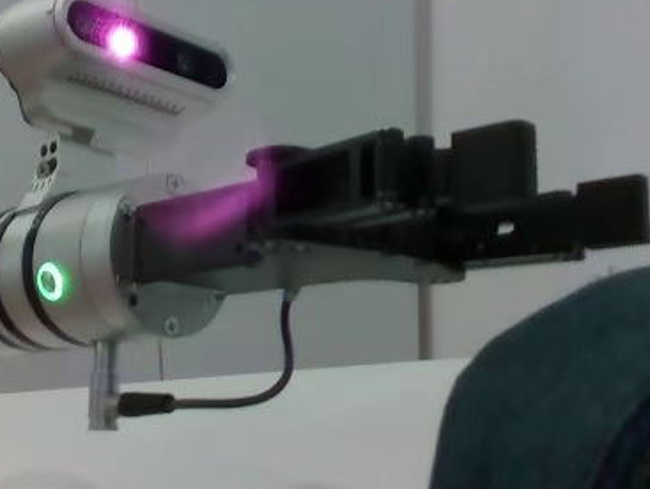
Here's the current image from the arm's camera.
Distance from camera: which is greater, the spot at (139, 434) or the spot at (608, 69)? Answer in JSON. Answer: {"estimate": "spot at (608, 69)"}
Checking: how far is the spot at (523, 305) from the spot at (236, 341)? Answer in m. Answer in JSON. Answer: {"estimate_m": 0.5}
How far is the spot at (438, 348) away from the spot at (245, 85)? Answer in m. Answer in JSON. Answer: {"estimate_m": 0.5}
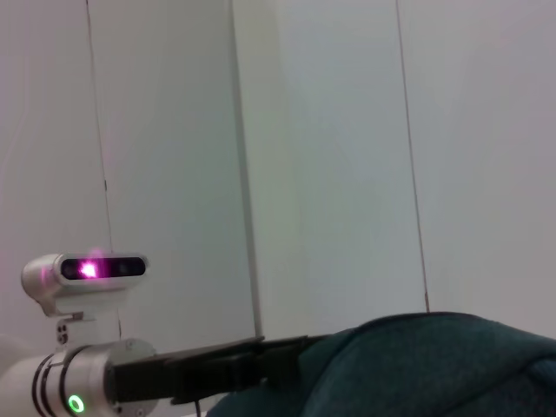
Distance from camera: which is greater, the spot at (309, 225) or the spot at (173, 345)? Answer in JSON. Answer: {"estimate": "spot at (173, 345)"}
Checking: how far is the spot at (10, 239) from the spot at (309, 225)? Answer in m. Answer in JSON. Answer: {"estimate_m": 0.7}
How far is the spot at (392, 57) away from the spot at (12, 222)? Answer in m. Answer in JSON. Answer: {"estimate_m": 1.0}
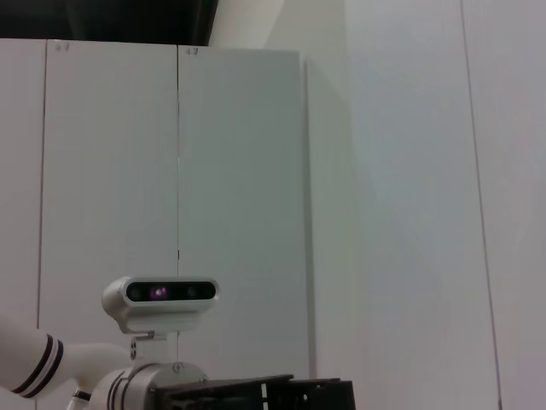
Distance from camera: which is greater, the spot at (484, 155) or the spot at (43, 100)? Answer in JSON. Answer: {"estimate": "spot at (43, 100)"}
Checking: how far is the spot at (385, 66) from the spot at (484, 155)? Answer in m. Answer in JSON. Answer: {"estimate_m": 0.3}
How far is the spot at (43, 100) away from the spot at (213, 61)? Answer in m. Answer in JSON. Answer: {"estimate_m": 0.4}
